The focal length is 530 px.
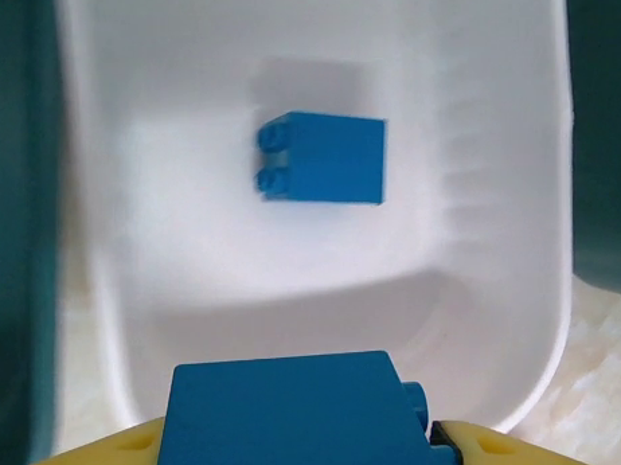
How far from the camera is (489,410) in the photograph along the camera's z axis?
0.198 meters

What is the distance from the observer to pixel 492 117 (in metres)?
0.217

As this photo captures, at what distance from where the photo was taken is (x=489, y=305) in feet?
0.711

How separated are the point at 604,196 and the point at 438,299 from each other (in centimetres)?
8.2

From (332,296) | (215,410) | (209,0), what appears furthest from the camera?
(332,296)

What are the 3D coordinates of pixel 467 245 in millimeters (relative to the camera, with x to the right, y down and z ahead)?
(69, 6, 232)

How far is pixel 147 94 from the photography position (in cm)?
20.2

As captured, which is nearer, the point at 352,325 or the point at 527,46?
the point at 527,46

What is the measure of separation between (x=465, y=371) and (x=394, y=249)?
6.1cm

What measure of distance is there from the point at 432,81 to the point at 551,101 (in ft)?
0.204

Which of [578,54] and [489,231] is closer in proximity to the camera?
[489,231]

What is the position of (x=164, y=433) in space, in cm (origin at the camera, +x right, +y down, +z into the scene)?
(-2.2, 3.0, 7.7)

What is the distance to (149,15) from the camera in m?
0.201

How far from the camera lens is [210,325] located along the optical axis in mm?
212

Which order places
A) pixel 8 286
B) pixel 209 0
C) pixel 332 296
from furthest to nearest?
pixel 332 296 > pixel 209 0 > pixel 8 286

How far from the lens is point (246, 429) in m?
0.078

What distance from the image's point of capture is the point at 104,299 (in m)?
0.138

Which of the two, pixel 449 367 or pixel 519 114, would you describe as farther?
pixel 449 367

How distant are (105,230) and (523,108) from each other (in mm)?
157

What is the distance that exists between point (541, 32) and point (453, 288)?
0.109m

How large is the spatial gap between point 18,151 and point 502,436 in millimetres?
182

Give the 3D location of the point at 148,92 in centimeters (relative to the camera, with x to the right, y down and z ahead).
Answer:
(-6.1, -5.3, 20.2)

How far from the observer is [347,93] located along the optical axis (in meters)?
0.230
